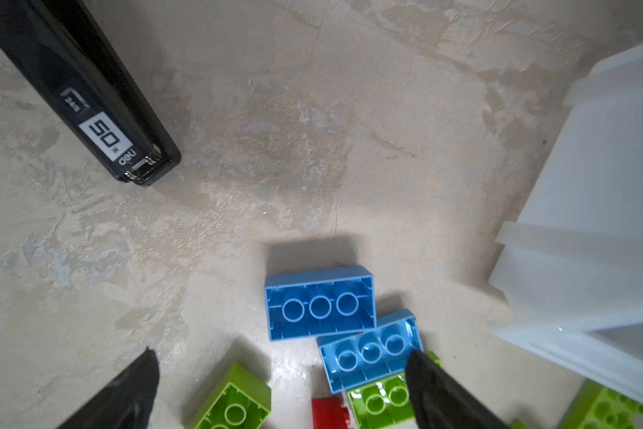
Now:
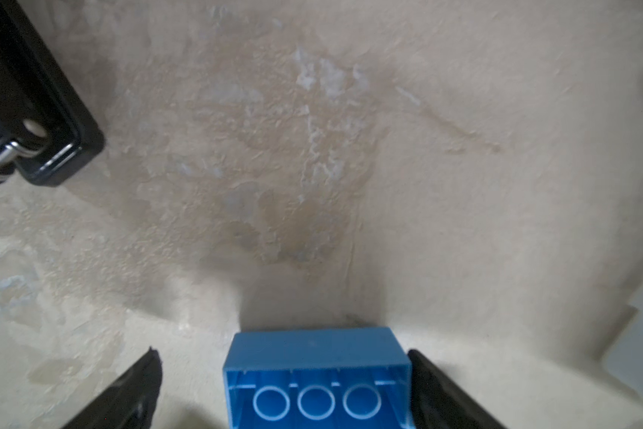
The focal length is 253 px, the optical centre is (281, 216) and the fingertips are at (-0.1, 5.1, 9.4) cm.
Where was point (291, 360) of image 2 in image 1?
[304, 280]
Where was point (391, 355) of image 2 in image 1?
[362, 273]
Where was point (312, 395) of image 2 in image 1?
[318, 303]
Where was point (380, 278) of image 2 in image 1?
[354, 236]
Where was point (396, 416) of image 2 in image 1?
[366, 312]
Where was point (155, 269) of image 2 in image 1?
[210, 238]
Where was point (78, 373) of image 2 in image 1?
[152, 318]
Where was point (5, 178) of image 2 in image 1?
[135, 177]
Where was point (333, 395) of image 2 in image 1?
[330, 301]
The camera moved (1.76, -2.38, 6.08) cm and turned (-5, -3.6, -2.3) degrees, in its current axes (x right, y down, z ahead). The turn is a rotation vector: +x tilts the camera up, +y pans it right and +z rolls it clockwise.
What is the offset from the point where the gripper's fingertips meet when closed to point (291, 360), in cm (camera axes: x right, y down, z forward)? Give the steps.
In image 1: (304, 280)
Lens distortion: small
Without the rotation = (304, 280) rotated by (5, 3.6, 2.3) degrees = (317, 259)
Parallax in y = 259 - 360 = -101 px
Pixels from centre = 259 - 216 = 43 px
Depth = (focal length · move down - pixels from centre · move ahead) / parallax = (253 · (-2.38) - 43 · 6.08) / (-101) = (-602.14 - 261.44) / (-101) = -863.58 / (-101) = 8.6 cm
Right of the camera ≈ 0.3 cm
Down from the camera ≈ 4.6 cm
From the fingertips = (right, down, depth) - fingertips = (0.3, 4.6, 8.6) - (-0.1, 5.1, 9.4) = (0.4, -0.5, -0.8) cm
Would the fingertips close on that exact spot? yes
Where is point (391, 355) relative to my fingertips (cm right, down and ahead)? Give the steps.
In image 1: (362, 273)
Lens distortion: small
Without the rotation = (362, 273) rotated by (5, 3.6, 2.3) degrees = (376, 255)
Parallax in y = 255 - 355 = -100 px
Pixels from centre = 255 - 216 = 39 px
Depth = (focal length · move down - pixels from centre · move ahead) / parallax = (253 · (-2.38) - 39 · 6.08) / (-100) = (-602.14 - 237.12) / (-100) = -839.26 / (-100) = 8.4 cm
Right of the camera ≈ 3.7 cm
Down from the camera ≈ 4.3 cm
From the fingertips = (right, down, depth) - fingertips = (3.7, 4.3, 8.4) - (-0.1, 5.1, 9.4) = (3.8, -0.8, -1.0) cm
Would the fingertips close on that exact spot? maybe
